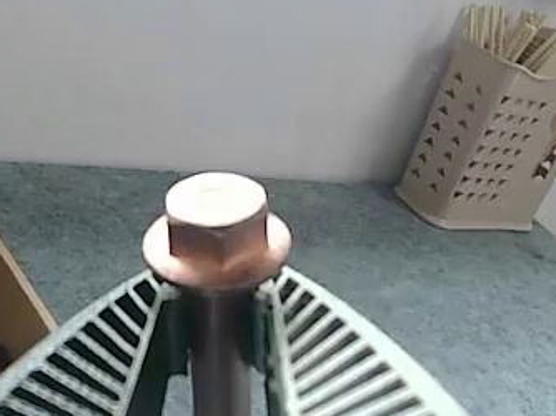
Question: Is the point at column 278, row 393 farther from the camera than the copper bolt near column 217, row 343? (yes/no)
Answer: No.

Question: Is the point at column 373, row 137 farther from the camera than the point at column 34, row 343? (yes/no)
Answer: Yes.

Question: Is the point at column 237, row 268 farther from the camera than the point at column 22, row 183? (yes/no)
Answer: No.

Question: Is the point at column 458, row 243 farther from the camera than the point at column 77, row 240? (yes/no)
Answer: Yes.

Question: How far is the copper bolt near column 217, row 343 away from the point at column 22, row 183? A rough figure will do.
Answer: 40 cm.

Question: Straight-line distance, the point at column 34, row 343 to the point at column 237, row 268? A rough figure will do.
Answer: 23 cm.

